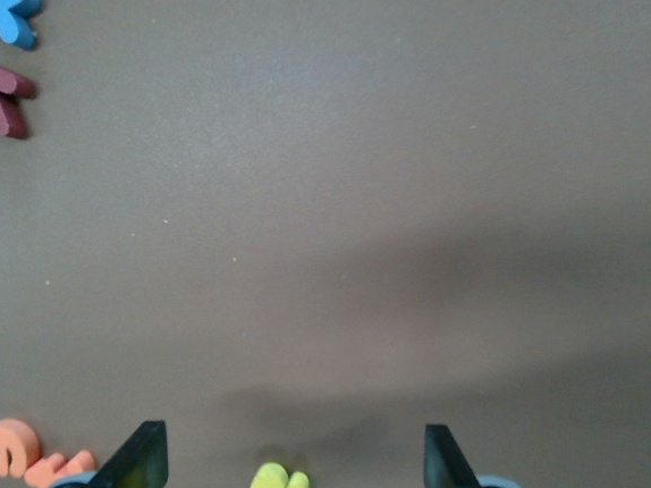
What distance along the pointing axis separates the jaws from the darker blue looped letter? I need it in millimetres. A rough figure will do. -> 15 mm
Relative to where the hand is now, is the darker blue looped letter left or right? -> left
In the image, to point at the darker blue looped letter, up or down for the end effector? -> up
